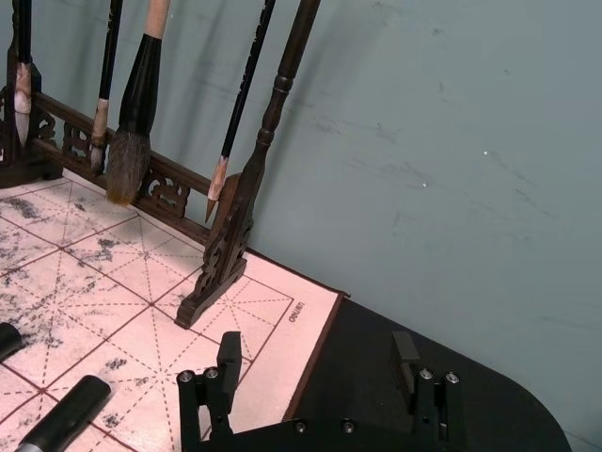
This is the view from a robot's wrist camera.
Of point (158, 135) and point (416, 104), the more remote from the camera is point (158, 135).
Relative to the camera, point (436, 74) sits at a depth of 33.7 centimeters.
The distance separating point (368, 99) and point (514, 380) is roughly 34.1 centimeters.
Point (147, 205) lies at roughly 33.4 centimeters from the camera.
